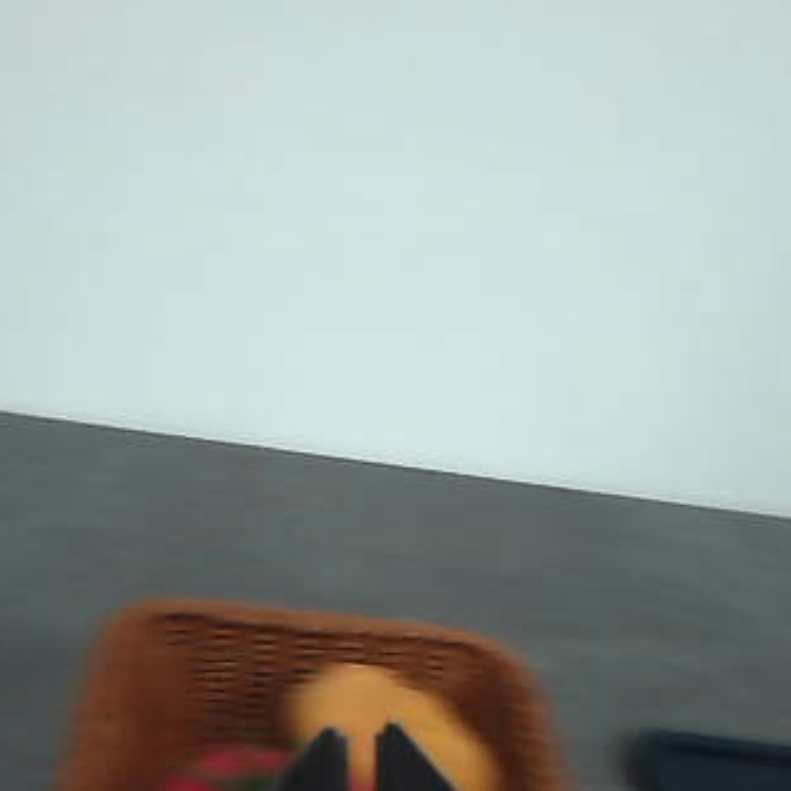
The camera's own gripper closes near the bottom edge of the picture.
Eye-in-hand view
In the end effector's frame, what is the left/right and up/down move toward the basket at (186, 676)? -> 8.1 centimeters to the left, 18.8 centimeters down
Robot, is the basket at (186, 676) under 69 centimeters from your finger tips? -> yes
